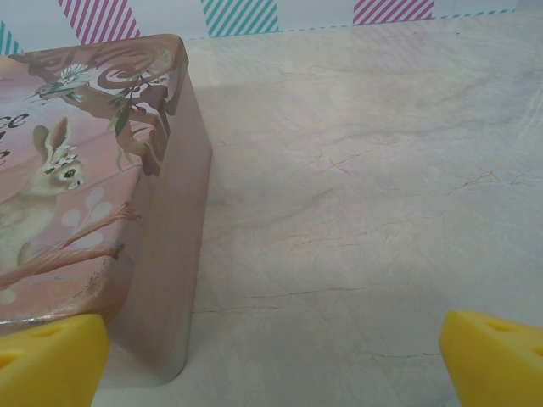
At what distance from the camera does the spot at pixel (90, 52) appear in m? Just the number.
0.195
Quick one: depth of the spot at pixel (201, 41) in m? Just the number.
0.386
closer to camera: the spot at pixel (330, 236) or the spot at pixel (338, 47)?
spot at pixel (330, 236)
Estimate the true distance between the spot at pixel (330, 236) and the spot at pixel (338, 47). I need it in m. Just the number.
0.233
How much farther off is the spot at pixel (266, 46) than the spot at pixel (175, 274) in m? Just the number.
0.208
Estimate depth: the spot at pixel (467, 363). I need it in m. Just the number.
0.082
